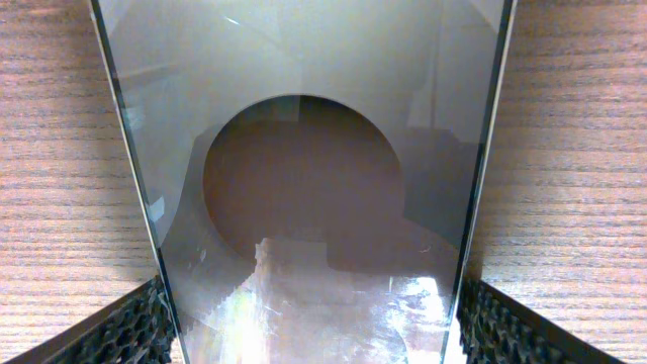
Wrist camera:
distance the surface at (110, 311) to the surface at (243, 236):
1.3 in
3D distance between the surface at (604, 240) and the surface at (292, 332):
3.4 in
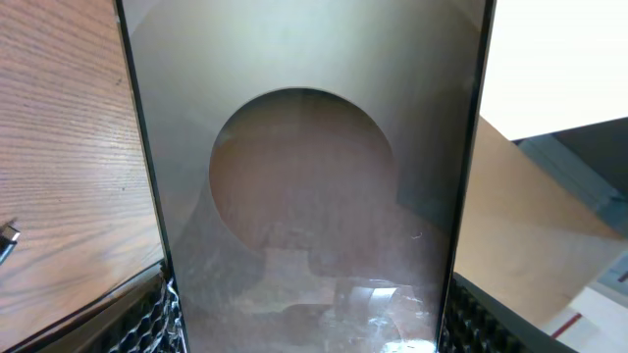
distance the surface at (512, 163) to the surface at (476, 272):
12.9 in
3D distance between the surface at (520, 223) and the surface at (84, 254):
39.1 in
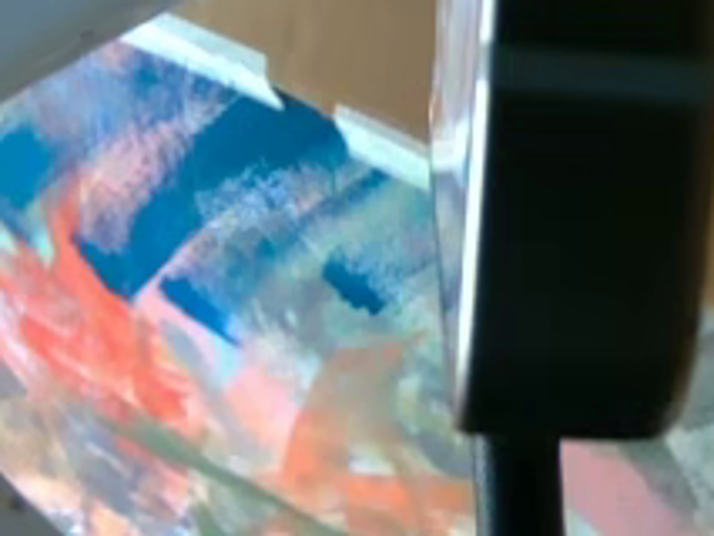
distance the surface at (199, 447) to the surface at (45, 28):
37.3 in
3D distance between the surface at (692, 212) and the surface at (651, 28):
0.4 in
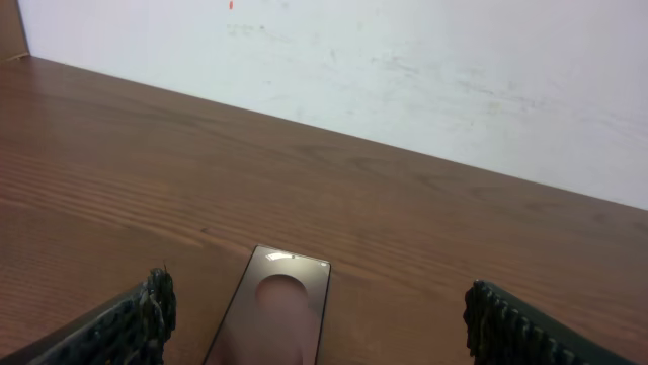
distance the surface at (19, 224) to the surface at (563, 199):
30.9 in
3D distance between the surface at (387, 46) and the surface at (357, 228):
12.3 in
